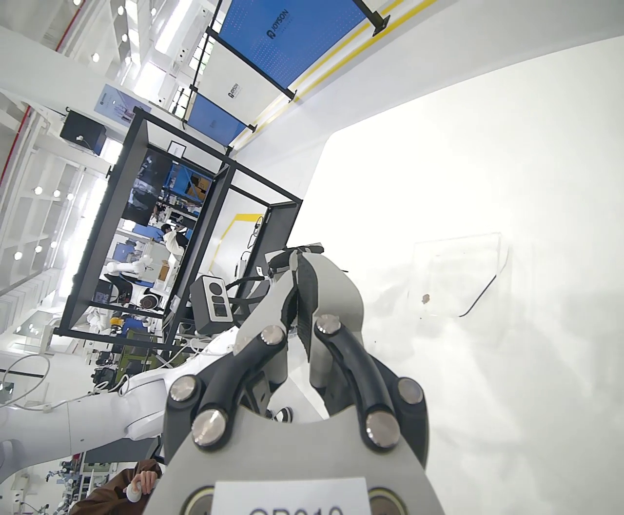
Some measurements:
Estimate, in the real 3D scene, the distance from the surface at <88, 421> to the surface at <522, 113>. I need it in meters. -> ~0.77 meters
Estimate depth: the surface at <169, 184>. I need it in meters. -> ~3.11 meters
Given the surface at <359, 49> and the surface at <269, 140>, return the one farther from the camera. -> the surface at <269, 140>
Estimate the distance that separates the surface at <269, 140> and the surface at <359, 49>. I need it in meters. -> ~1.52 meters
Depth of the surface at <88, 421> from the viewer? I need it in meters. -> ~0.35 meters
